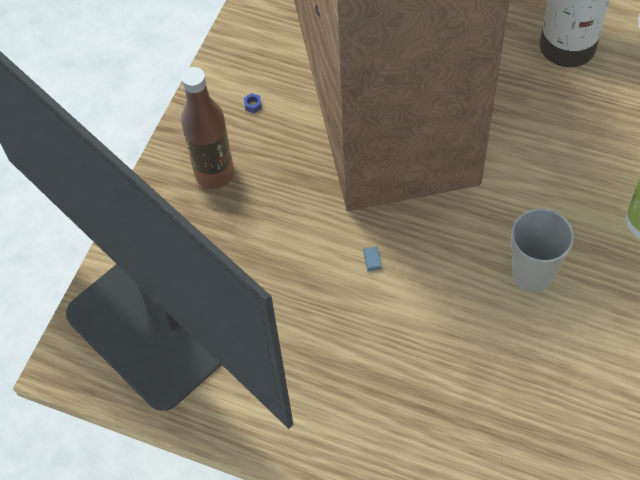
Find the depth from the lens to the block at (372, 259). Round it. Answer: Approximately 1.6 meters.
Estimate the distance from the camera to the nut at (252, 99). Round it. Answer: 1.8 meters or so.
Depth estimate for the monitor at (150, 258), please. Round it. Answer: I'd estimate 1.3 meters.
